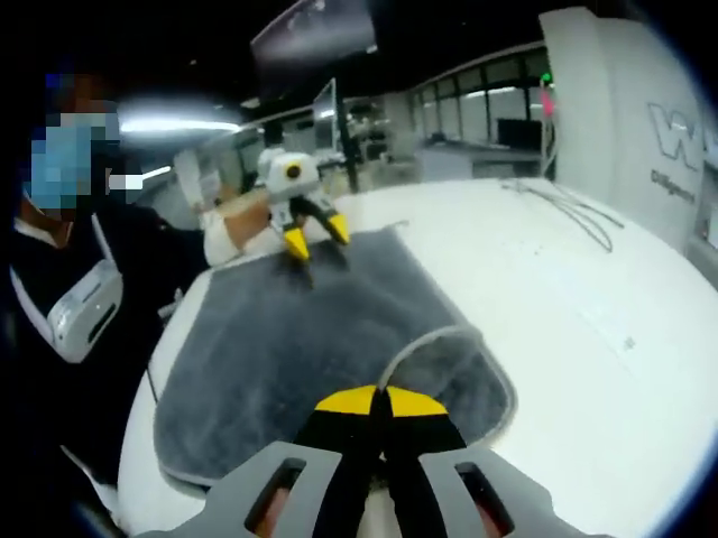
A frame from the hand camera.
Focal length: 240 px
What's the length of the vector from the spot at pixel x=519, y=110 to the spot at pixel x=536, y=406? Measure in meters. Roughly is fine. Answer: Estimated: 4.01 m.
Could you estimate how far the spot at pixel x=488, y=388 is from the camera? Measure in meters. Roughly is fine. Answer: Roughly 0.15 m from the viewpoint.
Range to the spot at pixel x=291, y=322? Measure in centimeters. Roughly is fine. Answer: I'd say 24 cm.
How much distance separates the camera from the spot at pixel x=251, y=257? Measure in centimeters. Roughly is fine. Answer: That's 42 cm.
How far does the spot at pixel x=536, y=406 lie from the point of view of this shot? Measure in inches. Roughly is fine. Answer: About 5 in.
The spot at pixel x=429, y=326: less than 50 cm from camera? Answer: Yes
